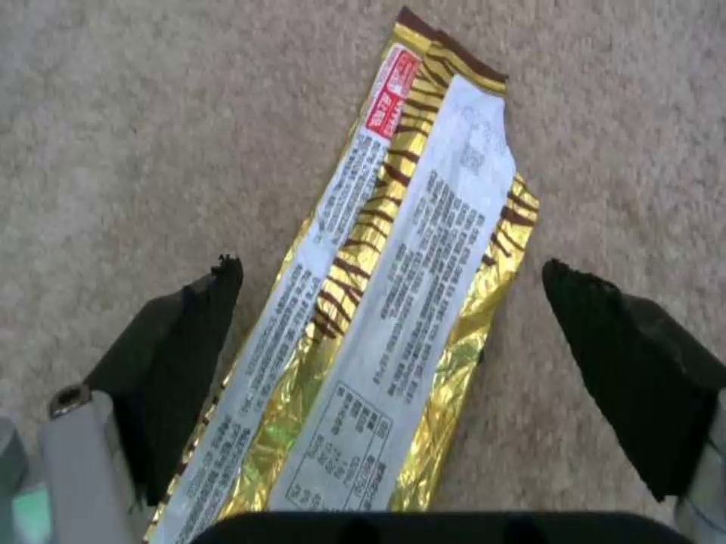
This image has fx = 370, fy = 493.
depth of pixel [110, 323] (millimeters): 126
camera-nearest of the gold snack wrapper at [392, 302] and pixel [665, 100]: gold snack wrapper at [392, 302]
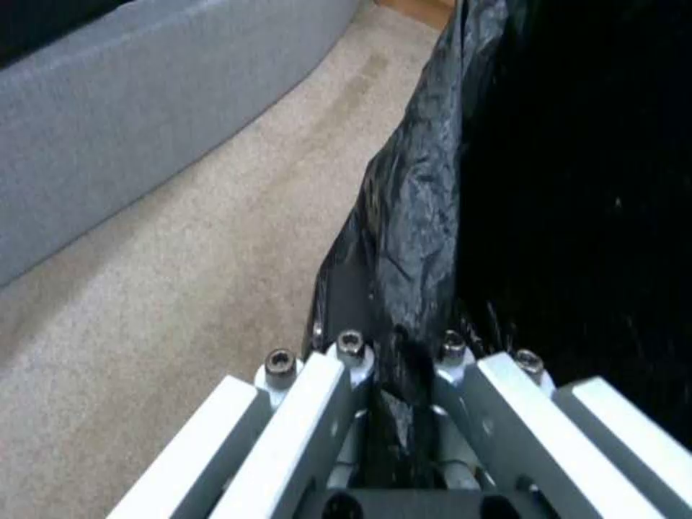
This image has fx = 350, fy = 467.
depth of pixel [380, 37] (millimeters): 854
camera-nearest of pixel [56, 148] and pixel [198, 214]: pixel [56, 148]
